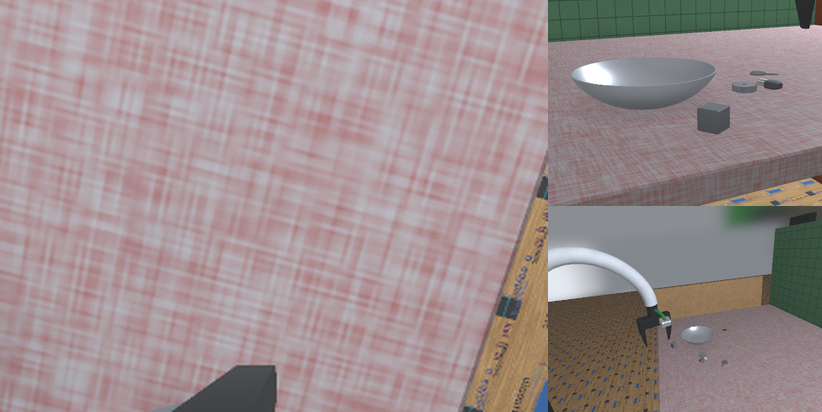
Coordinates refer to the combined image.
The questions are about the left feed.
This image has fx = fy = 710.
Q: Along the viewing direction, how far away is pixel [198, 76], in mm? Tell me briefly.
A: In camera coordinates, pixel [198, 76] has a depth of 215 millimetres.
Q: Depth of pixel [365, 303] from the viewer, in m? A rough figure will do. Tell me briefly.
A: Pixel [365, 303] lies at roughly 0.23 metres from the camera.
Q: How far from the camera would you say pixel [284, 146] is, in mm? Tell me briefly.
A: From the lens, pixel [284, 146] is about 217 millimetres away.
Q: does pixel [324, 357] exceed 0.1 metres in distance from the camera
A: yes
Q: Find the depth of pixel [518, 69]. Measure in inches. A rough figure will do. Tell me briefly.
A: Looking through the camera, pixel [518, 69] is about 8 inches away.
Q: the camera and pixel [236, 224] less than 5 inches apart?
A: no
